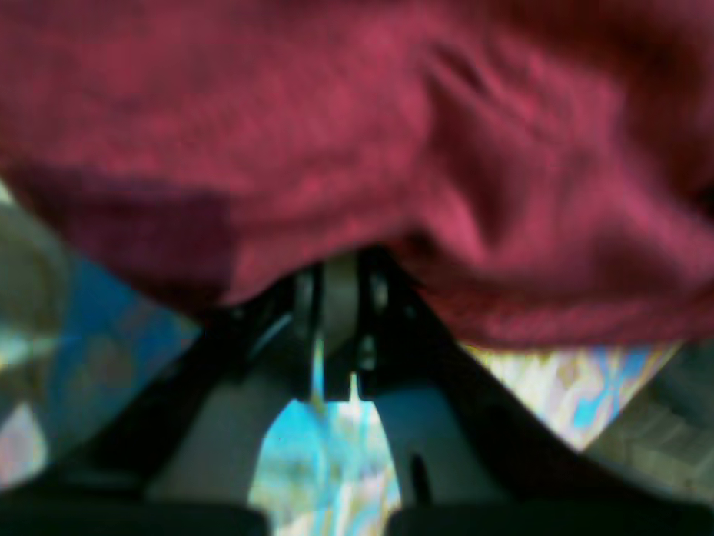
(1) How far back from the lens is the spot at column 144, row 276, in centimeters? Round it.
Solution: In this image, the depth of the spot at column 144, row 276 is roughly 9 centimeters.
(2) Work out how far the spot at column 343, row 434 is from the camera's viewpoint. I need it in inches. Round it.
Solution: Along the camera's viewing axis, the spot at column 343, row 434 is 5 inches out.
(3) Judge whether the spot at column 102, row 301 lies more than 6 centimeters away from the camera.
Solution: Yes.
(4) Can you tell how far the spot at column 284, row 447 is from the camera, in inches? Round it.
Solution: The spot at column 284, row 447 has a depth from the camera of 5 inches.
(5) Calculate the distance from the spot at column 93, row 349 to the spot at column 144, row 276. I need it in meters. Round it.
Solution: The actual distance between the spot at column 93, row 349 and the spot at column 144, row 276 is close to 0.02 meters.
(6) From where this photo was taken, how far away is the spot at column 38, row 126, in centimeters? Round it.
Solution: From the lens, the spot at column 38, row 126 is about 7 centimeters away.
